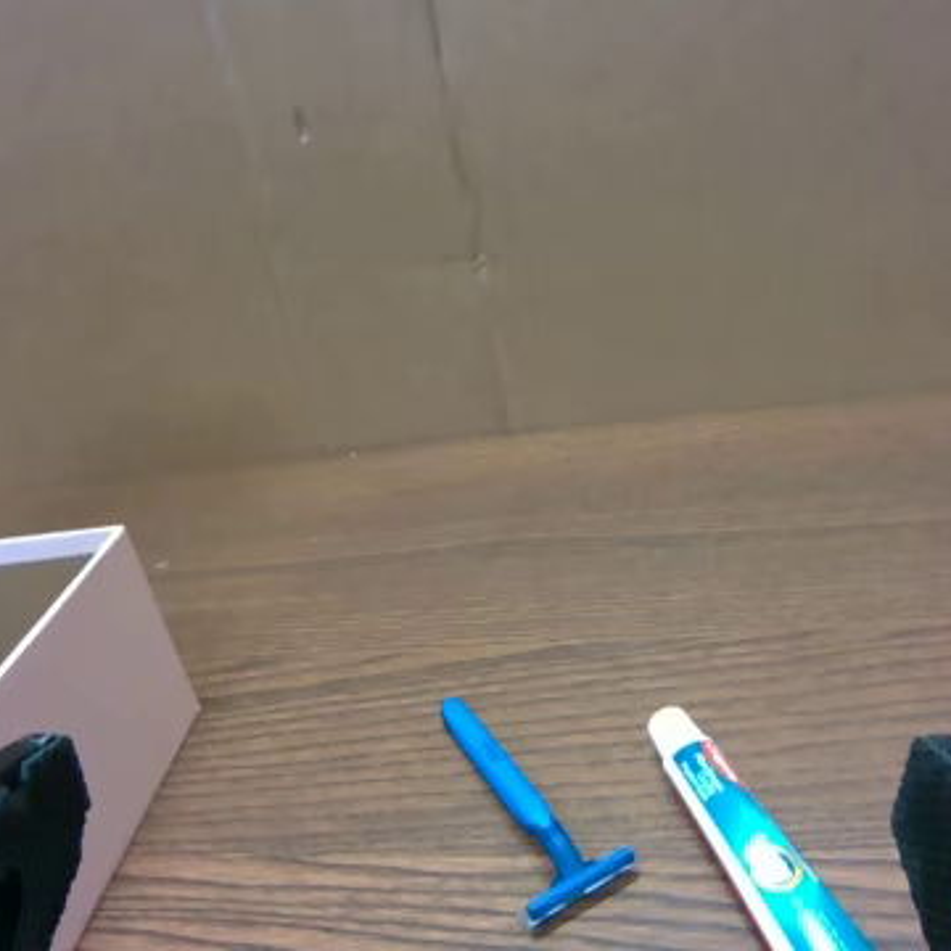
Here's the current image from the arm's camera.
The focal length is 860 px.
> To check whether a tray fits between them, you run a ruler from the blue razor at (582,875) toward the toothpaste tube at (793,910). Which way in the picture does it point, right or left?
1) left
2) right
2
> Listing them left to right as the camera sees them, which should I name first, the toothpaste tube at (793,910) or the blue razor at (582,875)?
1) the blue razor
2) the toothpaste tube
1
